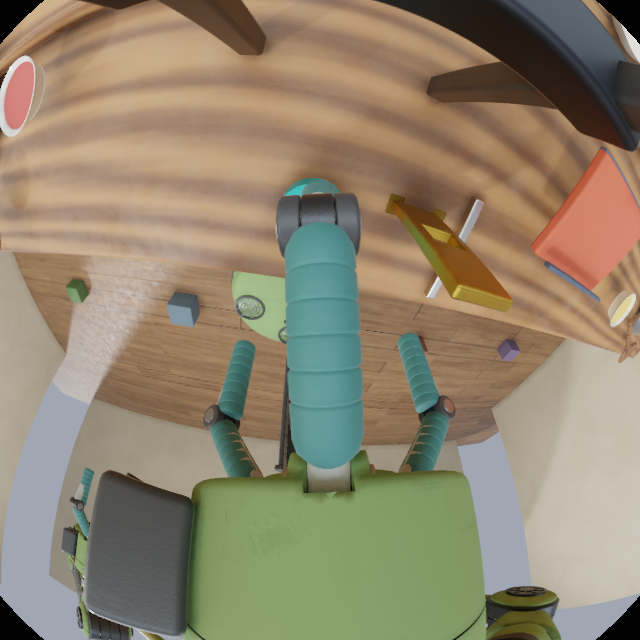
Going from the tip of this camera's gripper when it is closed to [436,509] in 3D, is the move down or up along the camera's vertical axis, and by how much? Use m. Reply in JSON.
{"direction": "down", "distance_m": 0.042}

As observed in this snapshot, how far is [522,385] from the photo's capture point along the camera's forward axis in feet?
7.032

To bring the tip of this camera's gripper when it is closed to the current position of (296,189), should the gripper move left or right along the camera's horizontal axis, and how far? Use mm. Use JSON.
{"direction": "left", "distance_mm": 24}

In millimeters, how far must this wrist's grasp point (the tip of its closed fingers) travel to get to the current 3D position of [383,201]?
180

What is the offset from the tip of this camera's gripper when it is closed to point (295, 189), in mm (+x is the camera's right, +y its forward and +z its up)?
(-25, 82, 114)

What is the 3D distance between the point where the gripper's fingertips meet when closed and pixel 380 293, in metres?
0.222

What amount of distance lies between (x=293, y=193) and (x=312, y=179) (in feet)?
0.094

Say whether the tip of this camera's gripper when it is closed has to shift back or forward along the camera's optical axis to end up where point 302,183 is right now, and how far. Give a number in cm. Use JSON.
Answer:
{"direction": "forward", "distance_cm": 8.5}

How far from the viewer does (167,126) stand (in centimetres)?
17.6

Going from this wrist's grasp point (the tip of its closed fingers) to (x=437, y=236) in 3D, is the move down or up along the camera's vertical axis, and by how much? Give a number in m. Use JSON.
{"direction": "up", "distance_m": 0.070}

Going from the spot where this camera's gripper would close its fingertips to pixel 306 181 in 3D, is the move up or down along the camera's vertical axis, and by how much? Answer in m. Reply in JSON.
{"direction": "up", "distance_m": 0.126}

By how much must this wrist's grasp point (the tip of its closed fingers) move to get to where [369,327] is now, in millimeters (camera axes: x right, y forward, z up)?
(292, 1363, -52)

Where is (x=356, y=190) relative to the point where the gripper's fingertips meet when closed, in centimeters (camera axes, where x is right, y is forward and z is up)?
(3.6, 10.8, 12.8)

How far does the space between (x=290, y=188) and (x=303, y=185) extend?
19 millimetres

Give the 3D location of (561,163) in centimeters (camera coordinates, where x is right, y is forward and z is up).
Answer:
(31.8, 17.9, 20.6)

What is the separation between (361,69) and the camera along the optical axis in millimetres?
151

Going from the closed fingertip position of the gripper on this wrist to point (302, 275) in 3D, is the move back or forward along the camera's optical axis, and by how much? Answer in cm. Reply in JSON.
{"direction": "back", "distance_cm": 9.0}

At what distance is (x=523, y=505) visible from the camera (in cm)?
156.0

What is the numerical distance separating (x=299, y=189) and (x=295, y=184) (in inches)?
0.70

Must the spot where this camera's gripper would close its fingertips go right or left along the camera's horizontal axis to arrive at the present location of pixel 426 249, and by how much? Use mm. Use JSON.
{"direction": "right", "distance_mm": 76}
